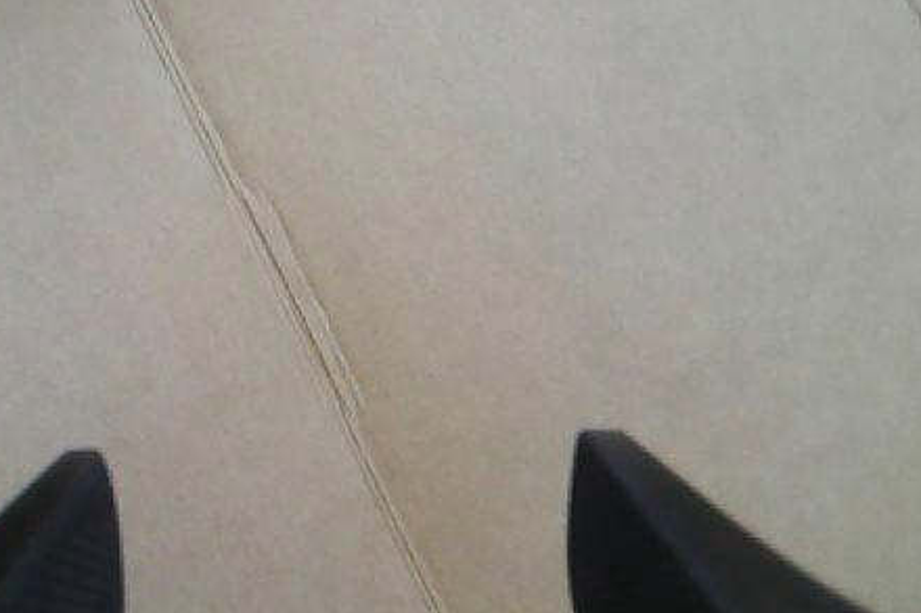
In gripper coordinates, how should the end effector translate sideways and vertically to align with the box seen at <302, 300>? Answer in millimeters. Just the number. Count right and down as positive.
-9, 42
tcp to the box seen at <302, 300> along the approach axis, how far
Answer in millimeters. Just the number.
157
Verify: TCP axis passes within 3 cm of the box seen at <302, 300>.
No
